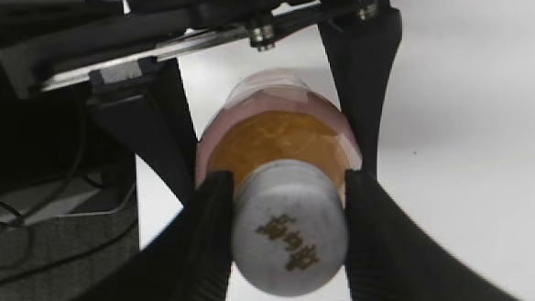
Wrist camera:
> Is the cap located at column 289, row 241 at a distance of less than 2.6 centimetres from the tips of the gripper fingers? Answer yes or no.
yes
